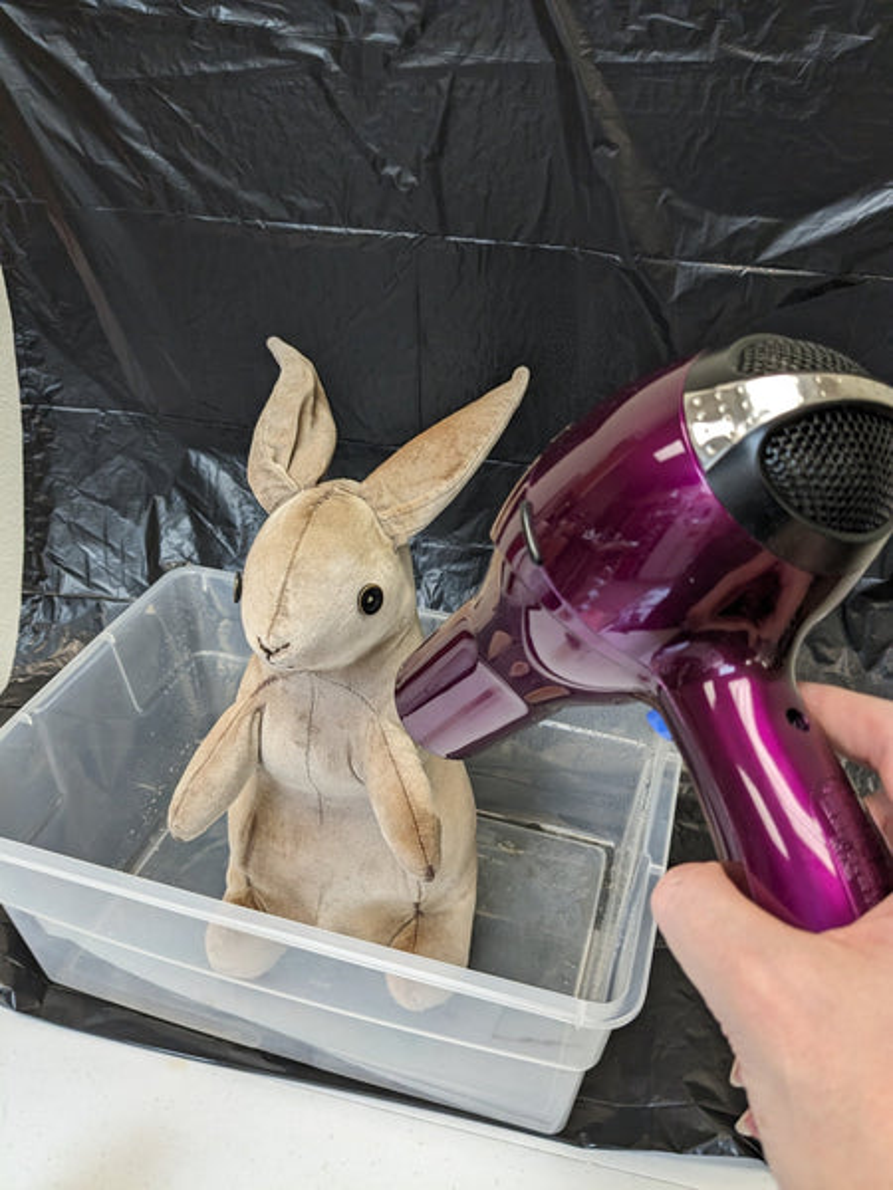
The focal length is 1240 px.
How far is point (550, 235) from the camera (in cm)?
65.8
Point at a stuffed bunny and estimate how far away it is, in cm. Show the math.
Position in the image: (336, 697)
Edge pixels: (312, 369), (330, 929)
Span in pixels = sqrt((330 - 312)^2 + (929 - 369)^2) = 560 px
Actual span ≈ 26.0 cm
Depth = focal length * actual span / span in pixels = 1240 * 26.0 / 560 = 57.6 cm
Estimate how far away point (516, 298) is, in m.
0.680
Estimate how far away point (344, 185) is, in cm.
66.5
